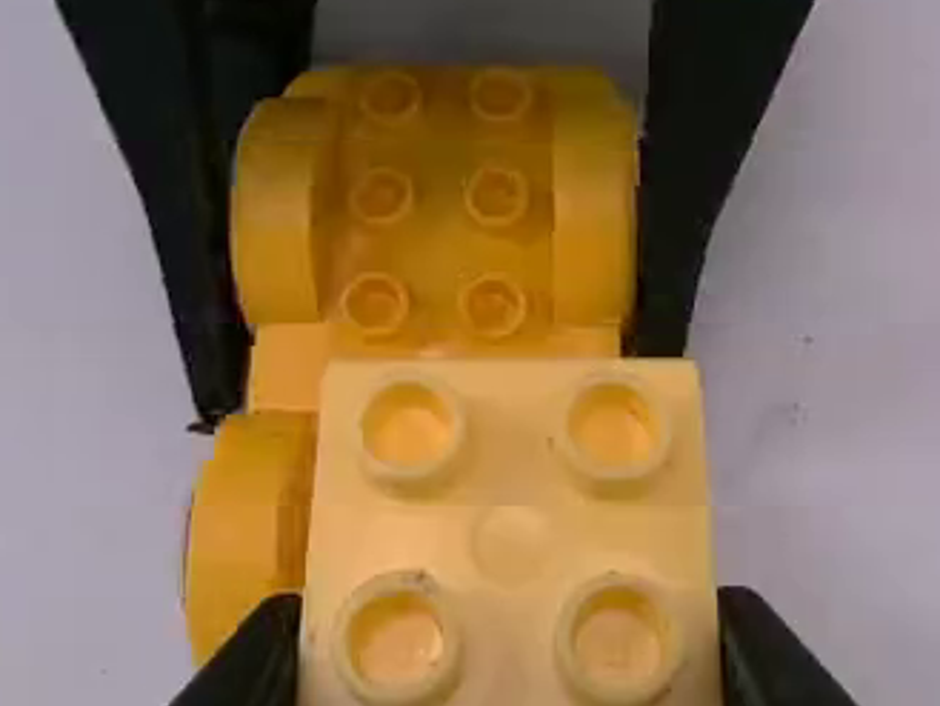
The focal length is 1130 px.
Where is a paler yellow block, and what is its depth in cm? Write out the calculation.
Location: (507, 704)
Endpoints: (304, 638), (715, 638)
Size in the image = 715 - 304 = 411 px
True size ~ 3.1 cm
Distance from the camera = focal length * true size / size in the image = 1130 * 3.1 / 411 = 8.5 cm
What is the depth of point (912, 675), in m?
0.156
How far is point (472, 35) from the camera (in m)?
0.204
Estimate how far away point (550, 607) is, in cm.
8.7
